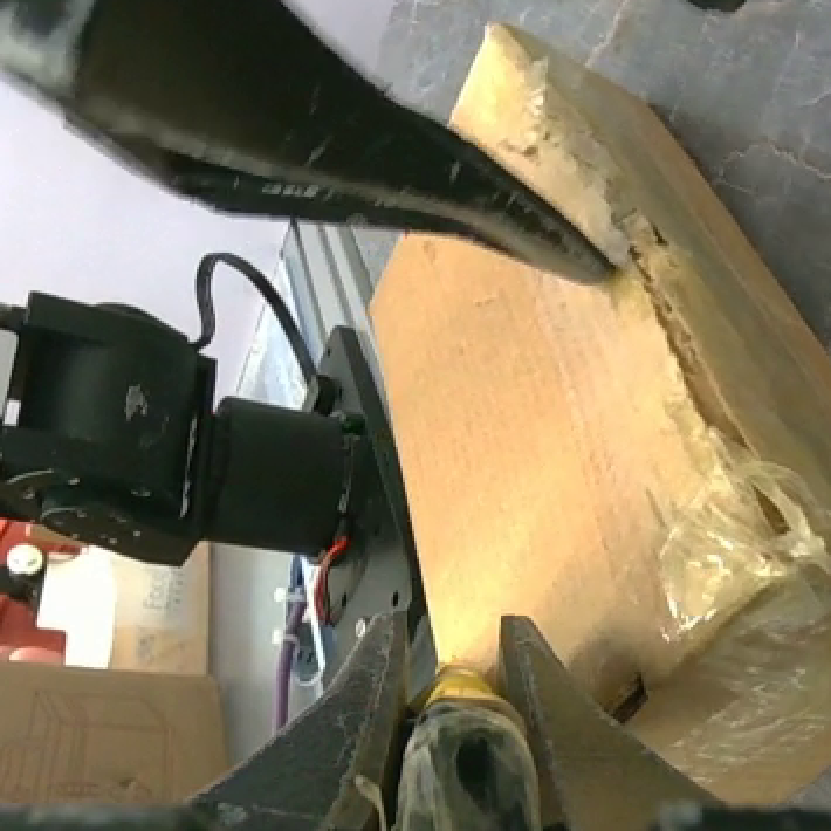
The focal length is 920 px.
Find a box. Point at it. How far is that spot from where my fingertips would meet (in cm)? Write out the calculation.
Where the fingertips would meet: at (461, 633), depth ≈ 14.9 cm
Box: at (647, 469), depth ≈ 14.4 cm
Ahead = object depth - fingertip depth = 14.4 - 14.9 = -0.5 cm
Right of the fingertips ≈ 2.9 cm
Down from the fingertips ≈ -2.6 cm
Straight-line distance = √(ahead² + right² + down²) = √((-0.5)² + 2.9² + (-2.6)²) = 3.9 cm
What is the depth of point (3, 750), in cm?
47.0
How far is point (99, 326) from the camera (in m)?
0.33
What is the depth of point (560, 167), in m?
0.19
